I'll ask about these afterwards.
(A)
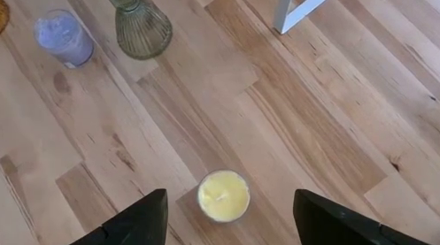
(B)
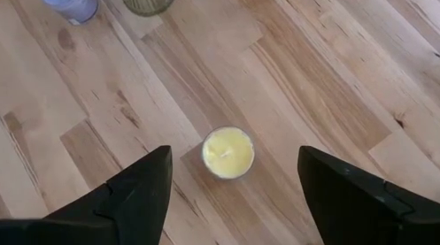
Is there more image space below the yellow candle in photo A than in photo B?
No
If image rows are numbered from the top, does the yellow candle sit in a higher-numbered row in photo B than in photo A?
No
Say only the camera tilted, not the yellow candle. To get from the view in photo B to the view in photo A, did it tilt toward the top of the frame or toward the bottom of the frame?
Toward the top of the frame
